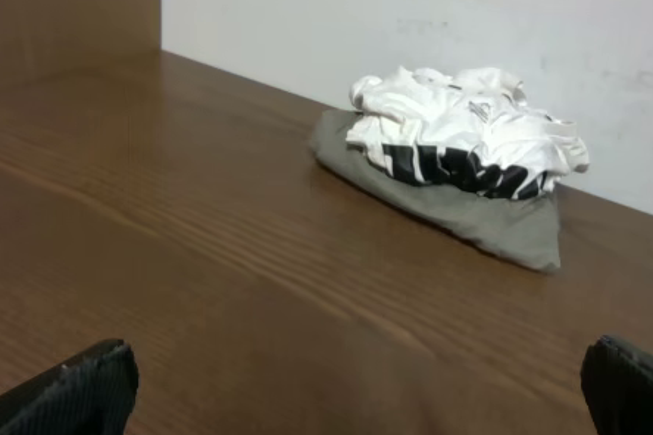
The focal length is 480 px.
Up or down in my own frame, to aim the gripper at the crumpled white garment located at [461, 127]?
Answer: The gripper should go down.
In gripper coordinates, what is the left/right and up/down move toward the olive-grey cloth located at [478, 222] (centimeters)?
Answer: Shift 10.5 cm to the right and 14.0 cm down.
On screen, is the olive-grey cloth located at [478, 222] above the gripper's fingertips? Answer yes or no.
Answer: Yes.
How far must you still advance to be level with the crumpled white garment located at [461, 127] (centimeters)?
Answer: The crumpled white garment located at [461, 127]: 35.1 cm.
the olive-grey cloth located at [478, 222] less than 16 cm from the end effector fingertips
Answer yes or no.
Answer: No.
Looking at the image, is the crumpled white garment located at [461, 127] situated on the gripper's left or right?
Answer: The answer is right.
